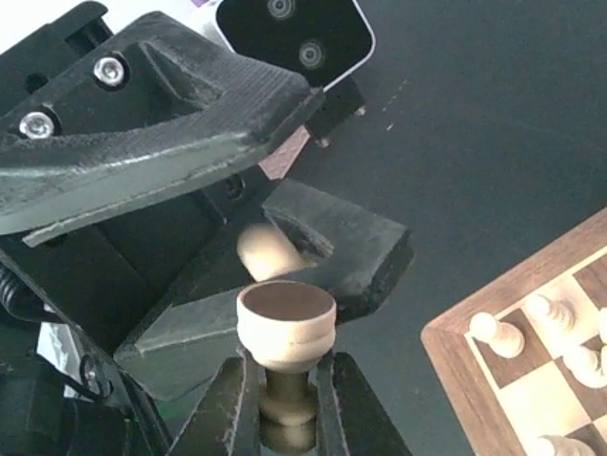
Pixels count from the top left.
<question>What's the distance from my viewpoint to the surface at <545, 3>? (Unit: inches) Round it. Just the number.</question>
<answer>15</answer>
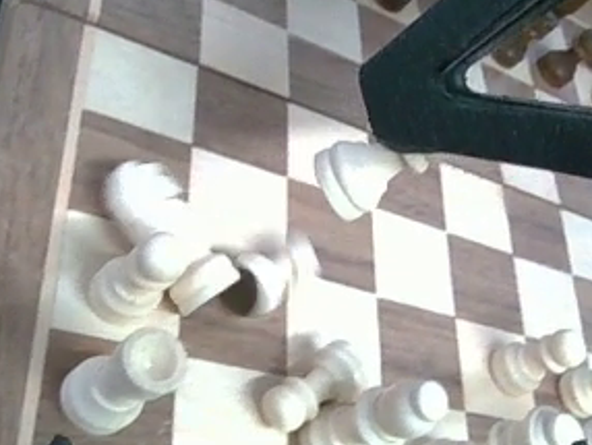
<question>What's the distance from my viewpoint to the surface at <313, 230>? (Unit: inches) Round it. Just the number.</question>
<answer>9</answer>
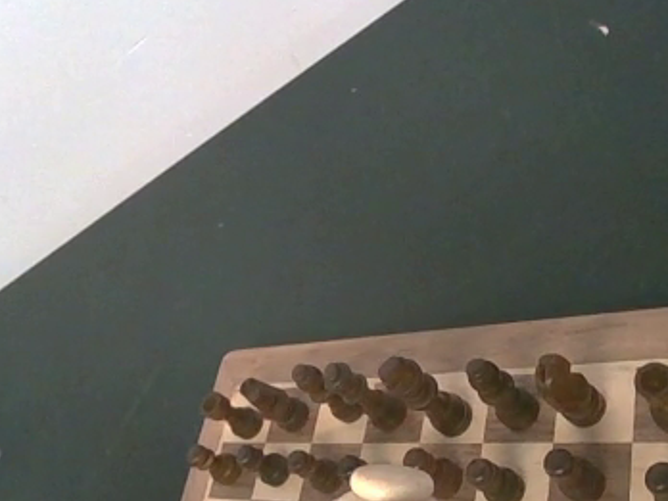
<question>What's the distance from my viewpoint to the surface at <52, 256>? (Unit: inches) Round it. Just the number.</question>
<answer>27</answer>
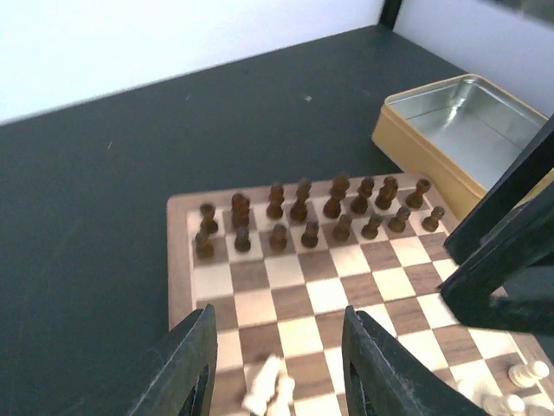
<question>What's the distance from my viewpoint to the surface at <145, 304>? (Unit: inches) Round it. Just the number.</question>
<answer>12</answer>
